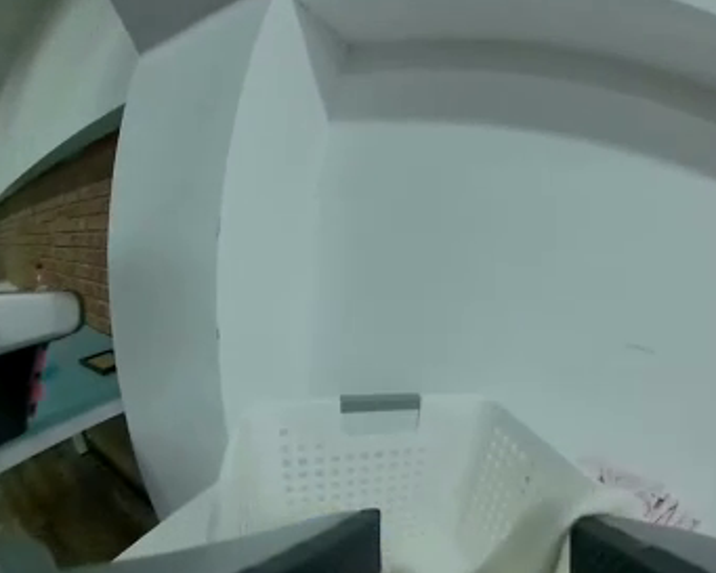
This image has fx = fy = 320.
Find the grey handle and give the pixel.
Answer: [381, 404]
Is pixel [488, 204] more than 40 in from where the picture was taken? (yes/no)
Answer: no
How far away does pixel [278, 389] sit from the point where this was shot (inches)?
Answer: about 23 in
